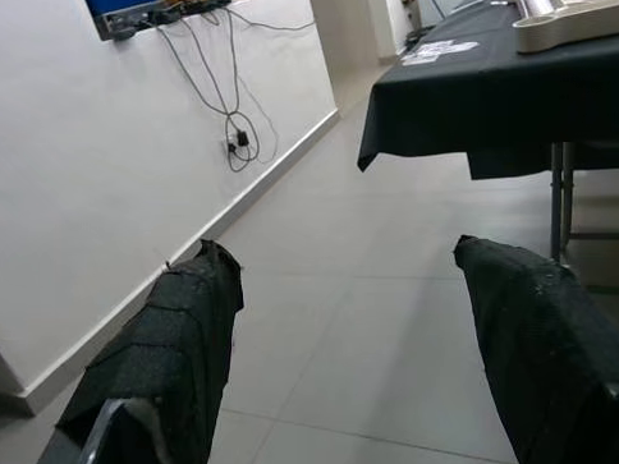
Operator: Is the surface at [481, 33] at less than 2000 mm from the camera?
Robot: yes
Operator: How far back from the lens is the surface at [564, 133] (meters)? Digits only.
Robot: 0.624
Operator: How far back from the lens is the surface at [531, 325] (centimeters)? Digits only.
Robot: 7.6
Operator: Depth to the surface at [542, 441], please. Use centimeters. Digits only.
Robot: 7.4
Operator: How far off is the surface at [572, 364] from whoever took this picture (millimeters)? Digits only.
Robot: 67
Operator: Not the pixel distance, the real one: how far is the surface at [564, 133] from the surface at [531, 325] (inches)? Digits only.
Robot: 24.7
